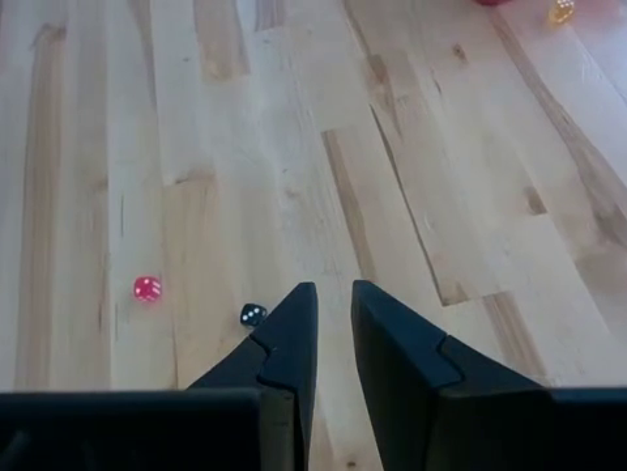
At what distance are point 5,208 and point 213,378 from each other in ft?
1.22

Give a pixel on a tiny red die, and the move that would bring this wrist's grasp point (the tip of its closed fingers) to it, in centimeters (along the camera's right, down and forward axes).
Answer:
(146,291), offset (-12.1, 2.0, 17.9)

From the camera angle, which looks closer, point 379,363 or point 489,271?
point 379,363

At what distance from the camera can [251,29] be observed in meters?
0.39

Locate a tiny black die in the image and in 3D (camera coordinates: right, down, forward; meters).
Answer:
[252, 313], at (-0.040, 0.051, 0.278)

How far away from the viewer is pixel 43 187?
0.35 metres

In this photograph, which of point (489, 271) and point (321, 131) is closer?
point (489, 271)

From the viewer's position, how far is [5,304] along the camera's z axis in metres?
0.31

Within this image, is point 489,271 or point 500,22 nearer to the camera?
point 489,271

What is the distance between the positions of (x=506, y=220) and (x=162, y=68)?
0.32 metres

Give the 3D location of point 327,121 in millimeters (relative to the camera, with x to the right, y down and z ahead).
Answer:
(11, -91, 340)

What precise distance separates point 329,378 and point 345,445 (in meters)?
0.04

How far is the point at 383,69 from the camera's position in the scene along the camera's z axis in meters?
0.35

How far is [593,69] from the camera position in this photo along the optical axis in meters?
0.33

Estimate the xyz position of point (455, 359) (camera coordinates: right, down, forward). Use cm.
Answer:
(2.2, 1.9, 6.7)

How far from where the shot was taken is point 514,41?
13.81 inches

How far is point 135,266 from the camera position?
30.8cm

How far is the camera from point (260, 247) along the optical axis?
0.30 meters

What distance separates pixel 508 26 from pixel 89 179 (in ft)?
1.22
